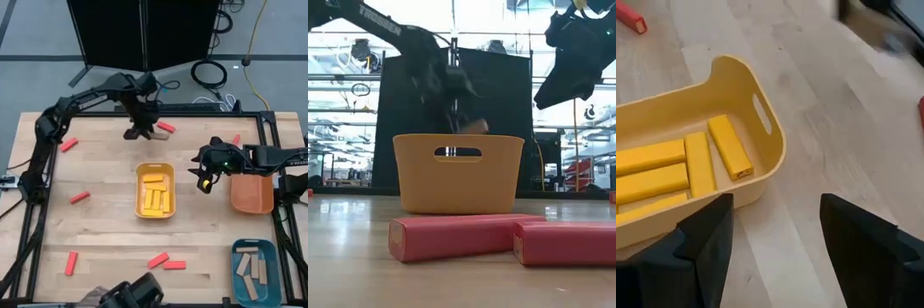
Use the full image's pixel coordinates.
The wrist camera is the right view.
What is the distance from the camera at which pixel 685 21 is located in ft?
1.366

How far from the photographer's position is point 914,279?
0.056m

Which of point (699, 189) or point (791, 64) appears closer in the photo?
point (699, 189)

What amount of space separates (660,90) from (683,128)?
0.077 m

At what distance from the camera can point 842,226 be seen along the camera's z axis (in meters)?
0.086

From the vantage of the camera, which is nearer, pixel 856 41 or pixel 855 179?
pixel 855 179

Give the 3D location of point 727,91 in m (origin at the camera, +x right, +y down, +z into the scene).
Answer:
(-0.045, -0.067, 0.291)

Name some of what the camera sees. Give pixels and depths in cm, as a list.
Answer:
- yellow tray (649, 171): 26.8 cm

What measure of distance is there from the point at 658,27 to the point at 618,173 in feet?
0.826

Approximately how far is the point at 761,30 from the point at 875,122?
216 mm

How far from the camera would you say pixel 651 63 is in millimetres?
368

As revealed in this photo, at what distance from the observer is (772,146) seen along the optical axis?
9.62 inches

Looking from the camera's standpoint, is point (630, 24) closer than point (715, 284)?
No

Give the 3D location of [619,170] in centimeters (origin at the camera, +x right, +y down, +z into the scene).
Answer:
(-15.1, 1.7, 26.8)

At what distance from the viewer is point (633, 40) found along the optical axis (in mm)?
390

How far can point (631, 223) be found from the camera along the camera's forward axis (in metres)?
0.182

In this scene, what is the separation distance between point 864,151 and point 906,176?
0.159ft

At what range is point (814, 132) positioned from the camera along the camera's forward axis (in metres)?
0.320
